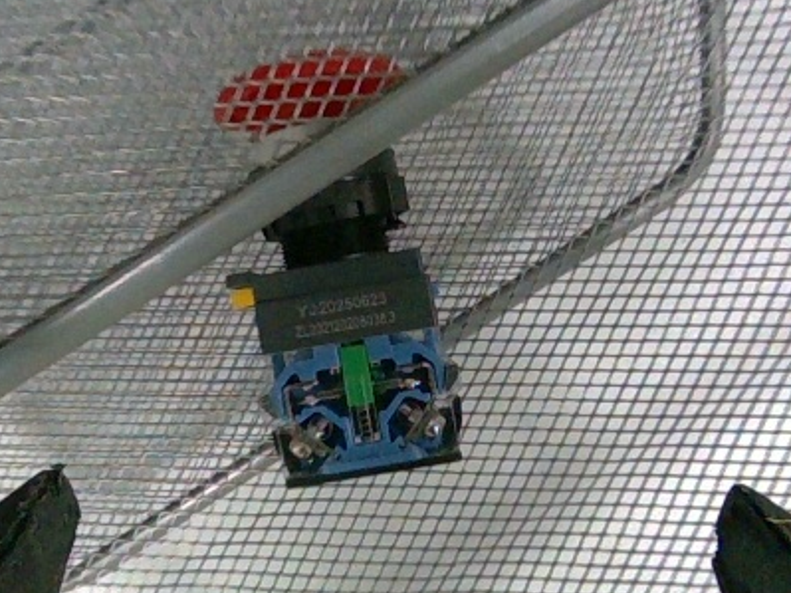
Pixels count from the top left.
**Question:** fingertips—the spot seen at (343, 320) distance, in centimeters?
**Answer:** 4.7

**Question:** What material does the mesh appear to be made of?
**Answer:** Metal wire

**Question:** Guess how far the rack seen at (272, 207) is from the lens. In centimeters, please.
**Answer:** 11.2

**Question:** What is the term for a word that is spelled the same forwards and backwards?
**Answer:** A palindrome

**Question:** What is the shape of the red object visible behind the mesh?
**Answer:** It appears as an elongated oval.

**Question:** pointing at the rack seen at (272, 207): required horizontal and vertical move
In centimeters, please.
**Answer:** left: 1.4 / up: 2.6

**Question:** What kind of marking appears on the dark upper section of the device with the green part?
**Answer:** It bears two lines of pale printed letters and numbers.

